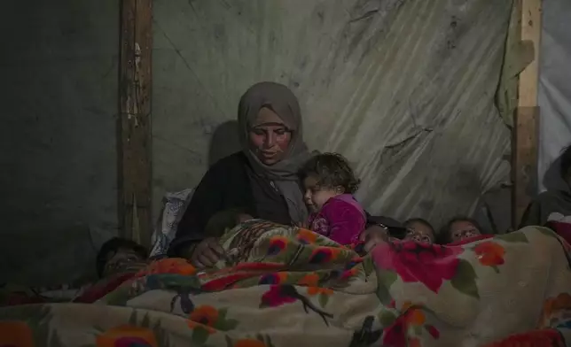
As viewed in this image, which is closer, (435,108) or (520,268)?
(520,268)

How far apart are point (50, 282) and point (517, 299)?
1700mm

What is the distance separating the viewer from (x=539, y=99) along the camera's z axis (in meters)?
2.31

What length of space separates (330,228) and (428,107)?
83 centimetres

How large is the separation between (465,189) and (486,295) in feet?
4.26

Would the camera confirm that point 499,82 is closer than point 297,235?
No

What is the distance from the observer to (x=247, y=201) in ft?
6.39

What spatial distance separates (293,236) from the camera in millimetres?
1295

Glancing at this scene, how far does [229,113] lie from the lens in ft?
7.38

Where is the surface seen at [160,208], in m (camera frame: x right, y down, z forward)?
(-0.47, 0.13, 2.25)

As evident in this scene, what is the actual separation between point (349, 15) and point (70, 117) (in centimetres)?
110

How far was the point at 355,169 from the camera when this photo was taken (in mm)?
2297

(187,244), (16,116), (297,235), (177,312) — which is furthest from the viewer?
(16,116)

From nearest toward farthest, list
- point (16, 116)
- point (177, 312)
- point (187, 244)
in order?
point (177, 312)
point (187, 244)
point (16, 116)

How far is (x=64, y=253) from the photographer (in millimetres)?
2207

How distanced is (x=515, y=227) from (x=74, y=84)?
1.75 m

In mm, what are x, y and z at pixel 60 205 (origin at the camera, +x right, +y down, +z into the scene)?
(-827, 119, 2182)

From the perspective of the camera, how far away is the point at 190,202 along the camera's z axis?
6.54 ft

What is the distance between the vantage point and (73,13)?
7.00 ft

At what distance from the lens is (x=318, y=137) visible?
2.29 meters

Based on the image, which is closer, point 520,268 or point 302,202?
point 520,268

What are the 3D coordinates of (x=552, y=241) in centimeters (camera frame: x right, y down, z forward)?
(54, 14, 120)

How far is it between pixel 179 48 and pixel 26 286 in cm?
103
